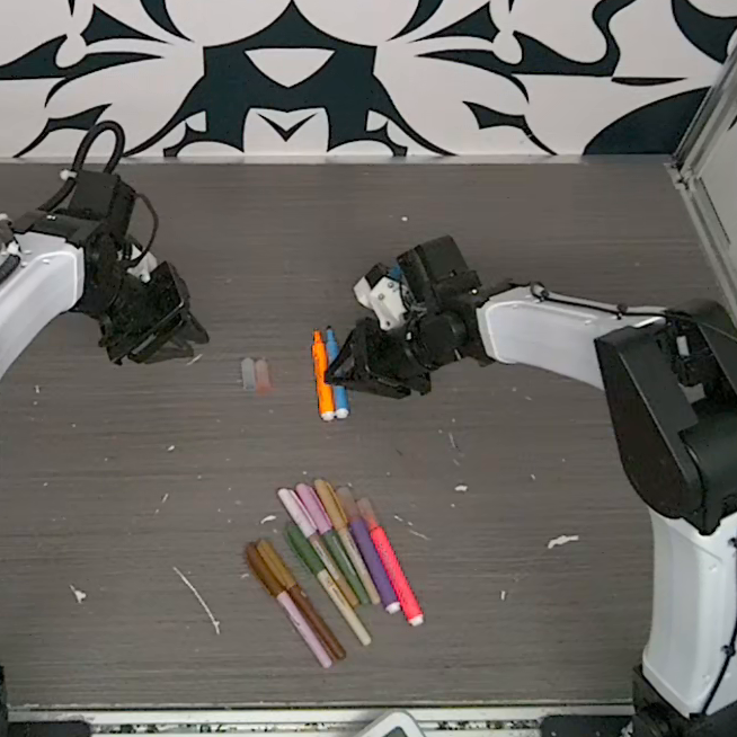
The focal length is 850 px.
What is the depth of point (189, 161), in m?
1.269
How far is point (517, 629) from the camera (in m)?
0.837
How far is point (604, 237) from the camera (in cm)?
119.8
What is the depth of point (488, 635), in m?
0.829
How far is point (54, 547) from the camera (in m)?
0.886
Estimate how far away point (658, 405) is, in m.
0.552
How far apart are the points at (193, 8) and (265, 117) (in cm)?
20.1
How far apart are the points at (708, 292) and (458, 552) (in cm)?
52.0
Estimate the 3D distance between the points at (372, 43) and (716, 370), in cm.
66.6
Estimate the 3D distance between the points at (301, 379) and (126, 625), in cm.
32.3
